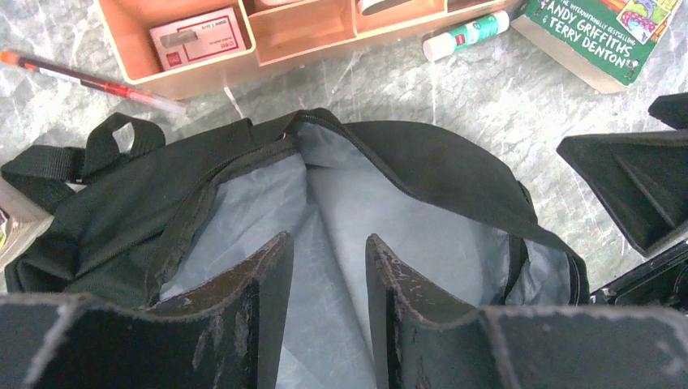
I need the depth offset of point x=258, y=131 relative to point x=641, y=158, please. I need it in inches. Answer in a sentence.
Subtracting the depth of point x=641, y=158 from that of point x=258, y=131 gives 3.3 inches.
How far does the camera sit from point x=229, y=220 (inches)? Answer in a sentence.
The camera is separated from point x=229, y=220 by 9.4 inches.
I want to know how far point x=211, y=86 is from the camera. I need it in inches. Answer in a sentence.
The estimated depth of point x=211, y=86 from the camera is 11.3 inches.
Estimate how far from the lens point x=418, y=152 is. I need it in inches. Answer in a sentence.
The distance between the lens and point x=418, y=152 is 11.0 inches.
